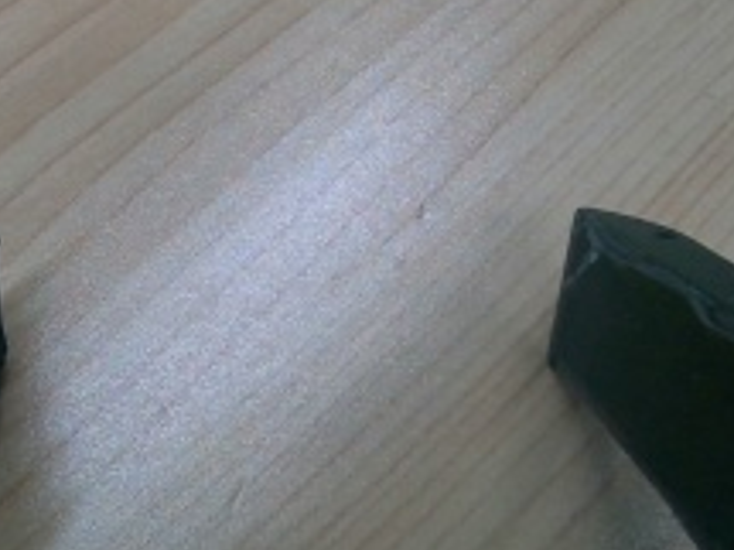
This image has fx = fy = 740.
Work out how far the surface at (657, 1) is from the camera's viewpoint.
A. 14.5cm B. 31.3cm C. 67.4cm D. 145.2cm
A. 14.5cm
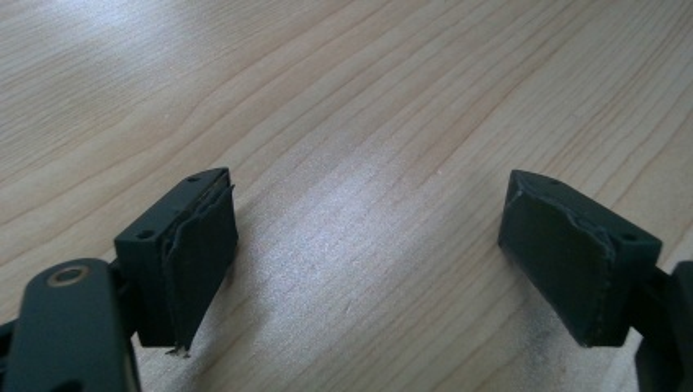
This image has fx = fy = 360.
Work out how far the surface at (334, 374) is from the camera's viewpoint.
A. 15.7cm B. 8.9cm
B. 8.9cm
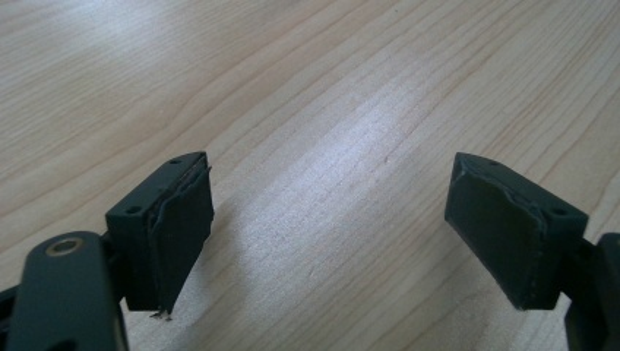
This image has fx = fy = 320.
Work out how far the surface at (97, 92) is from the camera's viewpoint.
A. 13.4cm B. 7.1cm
A. 13.4cm
